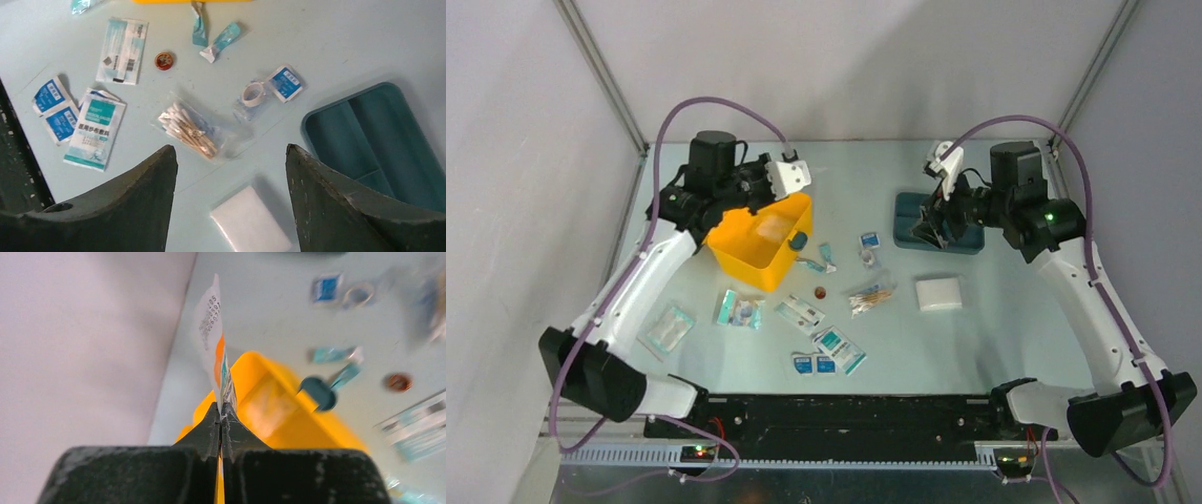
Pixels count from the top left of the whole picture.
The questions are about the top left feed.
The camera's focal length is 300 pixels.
> need distance the pale green tabletop at pixel [367, 23] to the flat dark teal plastic tray at pixel [387, 136]
17.9 centimeters.
> Can you tell me which is farther away, the point at [144, 103] or the point at [148, 217]?
The point at [144, 103].
> Estimate the distance from the camera to the pale green tabletop at pixel [367, 23].
46.1 centimeters.
> Taking depth into account, what's the distance between the point at [144, 103] and the point at [201, 9]?
17.2 centimeters.
> How far away does the flat dark teal plastic tray at pixel [387, 136] sit from the point where this was shot?
42.9 centimeters.
> Distance of the point at [35, 10] from the lens?
46.5 centimeters.
> What's the camera depth reading for the point at [324, 57]?
45.3 centimeters.
> Can you estimate how far the point at [35, 10] is from the point at [324, 57]?
45.1 centimeters.
